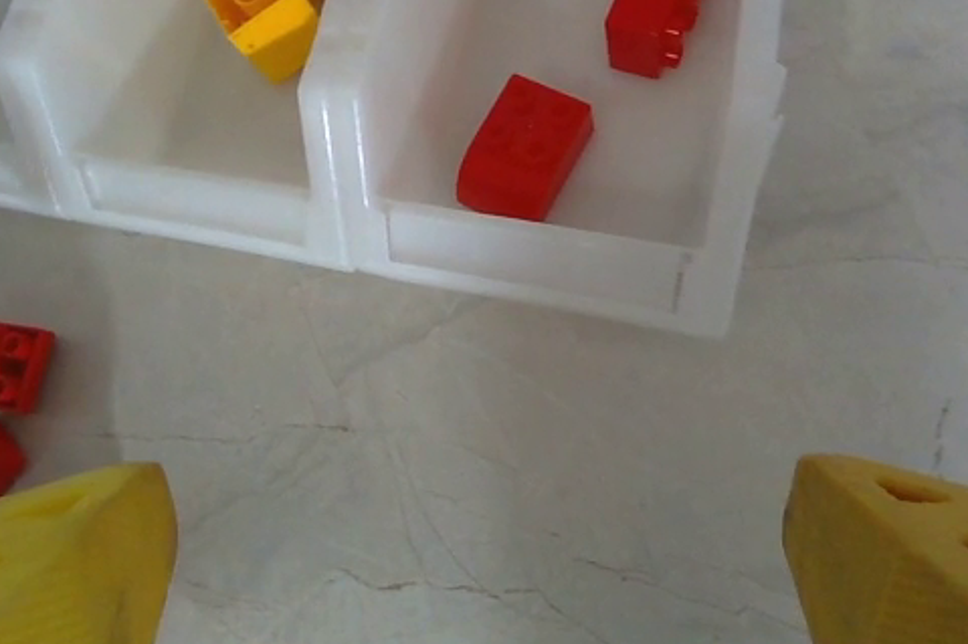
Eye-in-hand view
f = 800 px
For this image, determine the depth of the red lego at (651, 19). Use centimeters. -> 26.6 cm
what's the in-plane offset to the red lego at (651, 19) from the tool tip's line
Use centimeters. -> right 6.0 cm / up 1.1 cm
